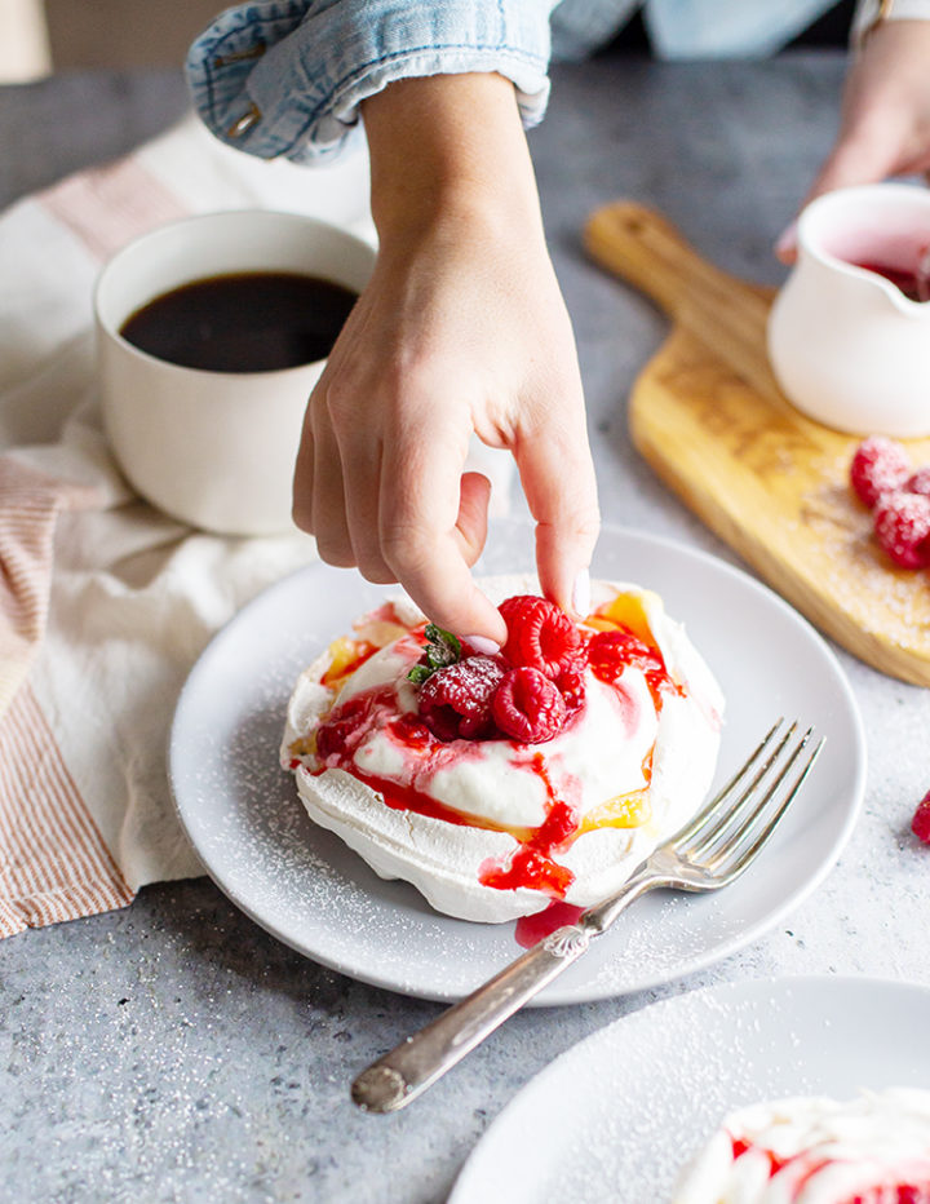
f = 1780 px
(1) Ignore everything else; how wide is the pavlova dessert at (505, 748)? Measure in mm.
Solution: The pavlova dessert at (505, 748): about 112 millimetres.
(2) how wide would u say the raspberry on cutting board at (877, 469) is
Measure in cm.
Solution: Roughly 1.9 centimetres.
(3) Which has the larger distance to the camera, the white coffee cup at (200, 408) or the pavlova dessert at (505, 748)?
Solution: Looks like the white coffee cup.
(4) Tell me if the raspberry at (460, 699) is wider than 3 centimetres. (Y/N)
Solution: N
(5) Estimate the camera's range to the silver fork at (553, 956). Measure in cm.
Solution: About 42.8 centimetres from the camera.
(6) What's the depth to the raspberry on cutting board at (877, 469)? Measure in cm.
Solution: Depth: 58.0 centimetres.
